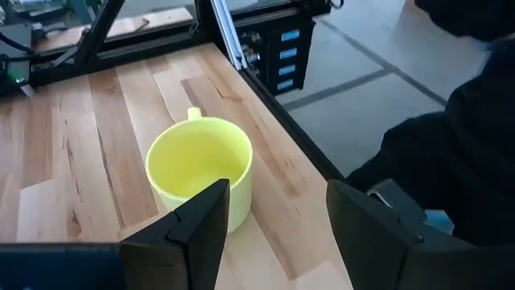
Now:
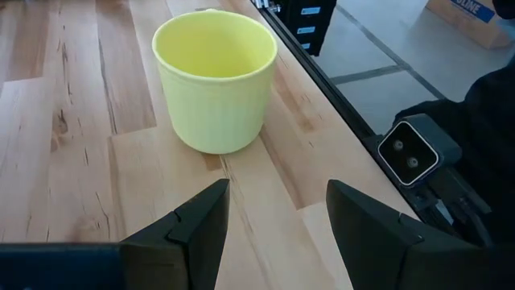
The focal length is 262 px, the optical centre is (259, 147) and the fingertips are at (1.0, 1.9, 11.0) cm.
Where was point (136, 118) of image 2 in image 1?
[139, 209]
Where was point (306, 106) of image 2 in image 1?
[291, 171]
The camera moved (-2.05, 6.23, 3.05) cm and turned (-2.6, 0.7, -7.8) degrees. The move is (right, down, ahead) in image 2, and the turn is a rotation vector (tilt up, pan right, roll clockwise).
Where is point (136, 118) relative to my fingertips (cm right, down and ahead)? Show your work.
In image 1: (139, 209)
Lens distortion: small
With the camera's turn undone = (139, 209) rotated by (2.6, -0.7, 7.8) degrees = (130, 180)
Shift in y = 180 - 118 = 62 px
Pixels from centre = 180 - 147 = 33 px
Depth = (focal length · move down - pixels from centre · move ahead) / shift = (262 · 6.23 - 33 · 3.05) / 62 = (1632.26 - 100.65) / 62 = 1531.61 / 62 = 24.7 cm
Right of the camera = (x - centre x) · depth / focal length = (136 - 259) · 24.7 / 262 = -11.6 cm
Down from the camera = (y - centre y) · depth / focal length = (118 - 147) · 24.7 / 262 = -2.7 cm
From the fingertips = (right, down, depth) - fingertips = (-11.6, -2.7, 24.7) - (1.0, 1.9, 11.0) = (-12.6, -4.6, 13.7) cm
Between the fingers? no
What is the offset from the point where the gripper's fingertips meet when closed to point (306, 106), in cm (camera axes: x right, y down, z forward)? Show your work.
In image 1: (291, 171)
Lens distortion: small
With the camera's turn undone = (291, 171) rotated by (2.6, -0.7, 7.8) degrees = (285, 163)
Shift in y = 163 - 106 = 57 px
Pixels from centre = 163 - 147 = 16 px
Depth = (focal length · move down - pixels from centre · move ahead) / shift = (262 · 6.23 - 16 · 3.05) / 57 = (1632.26 - 48.8) / 57 = 1583.46 / 57 = 27.8 cm
Right of the camera = (x - centre x) · depth / focal length = (306 - 259) · 27.8 / 262 = 5.0 cm
Down from the camera = (y - centre y) · depth / focal length = (106 - 147) · 27.8 / 262 = -4.4 cm
From the fingertips = (right, down, depth) - fingertips = (5.0, -4.4, 27.8) - (1.0, 1.9, 11.0) = (4.0, -6.3, 16.8) cm
Between the fingers? no
